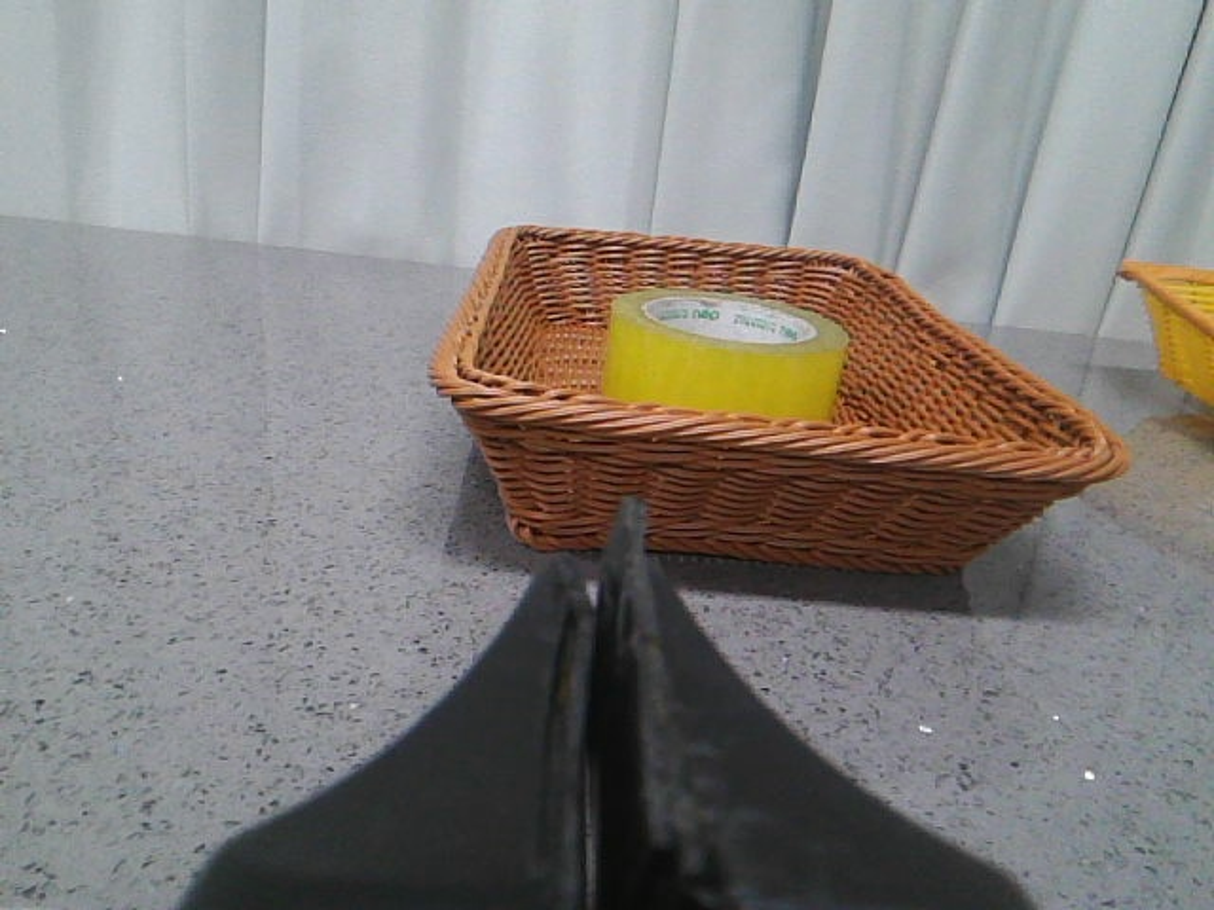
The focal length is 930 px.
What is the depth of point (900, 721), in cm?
27.1
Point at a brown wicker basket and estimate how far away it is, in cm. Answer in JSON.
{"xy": [570, 408], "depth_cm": 28.8}
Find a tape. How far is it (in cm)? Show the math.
Pixel: (725, 355)
Edges: (608, 339), (842, 367)
Apparent size = √((842 - 608)² + (367 - 339)²) = 236 px
Physical size ≈ 10.5 cm
Depth = focal length × physical size / apparent size = 930 × 10.5 / 236 = 41.4 cm
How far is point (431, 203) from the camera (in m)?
0.759
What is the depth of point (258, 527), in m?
0.332
